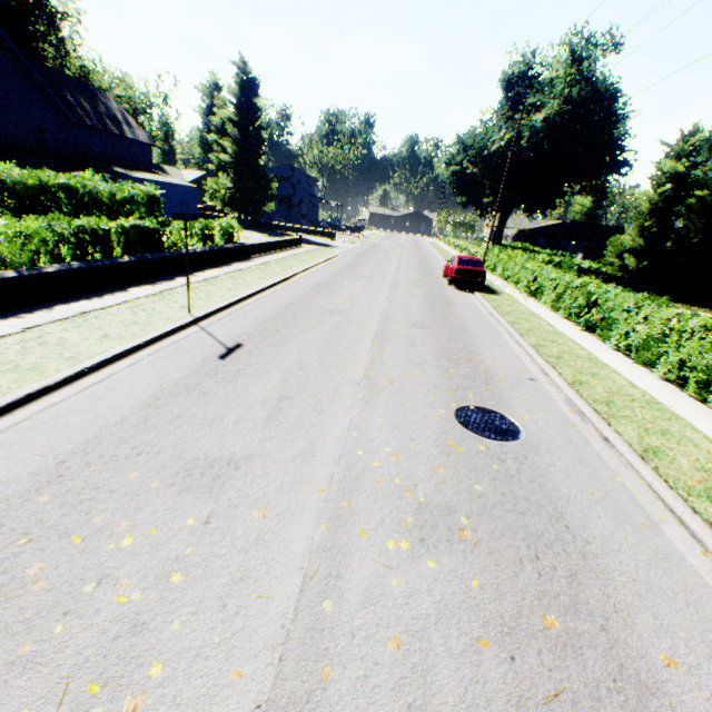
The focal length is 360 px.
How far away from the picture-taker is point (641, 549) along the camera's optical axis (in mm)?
3965

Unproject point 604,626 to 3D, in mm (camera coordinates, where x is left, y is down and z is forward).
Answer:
(-2150, 2342, 3078)

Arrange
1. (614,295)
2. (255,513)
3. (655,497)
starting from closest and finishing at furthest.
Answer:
(255,513)
(655,497)
(614,295)

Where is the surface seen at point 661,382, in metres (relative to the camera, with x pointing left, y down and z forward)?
(-7.81, 0.67, 9.11)

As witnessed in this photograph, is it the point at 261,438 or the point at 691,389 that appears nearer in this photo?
the point at 261,438

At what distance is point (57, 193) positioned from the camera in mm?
13109

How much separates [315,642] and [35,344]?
694 cm

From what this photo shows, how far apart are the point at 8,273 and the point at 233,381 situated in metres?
5.95

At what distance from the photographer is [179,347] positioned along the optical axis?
7328 millimetres

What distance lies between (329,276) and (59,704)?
1672 cm

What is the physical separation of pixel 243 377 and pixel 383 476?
10.8ft

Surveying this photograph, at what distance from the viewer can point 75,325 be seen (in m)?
7.37

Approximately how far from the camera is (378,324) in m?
10.9

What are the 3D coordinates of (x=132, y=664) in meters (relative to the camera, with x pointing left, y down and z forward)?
(1.50, 2.07, 2.39)

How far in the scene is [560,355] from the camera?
33.0 feet

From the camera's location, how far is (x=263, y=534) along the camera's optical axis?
346 centimetres

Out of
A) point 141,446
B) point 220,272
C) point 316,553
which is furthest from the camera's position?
point 220,272

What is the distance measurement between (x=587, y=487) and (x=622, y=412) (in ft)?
10.2

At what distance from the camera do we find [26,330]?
22.3ft

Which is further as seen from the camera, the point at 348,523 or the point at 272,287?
the point at 272,287

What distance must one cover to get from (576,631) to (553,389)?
5.77 meters

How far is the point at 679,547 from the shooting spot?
13.3 ft

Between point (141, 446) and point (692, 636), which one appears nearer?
point (692, 636)
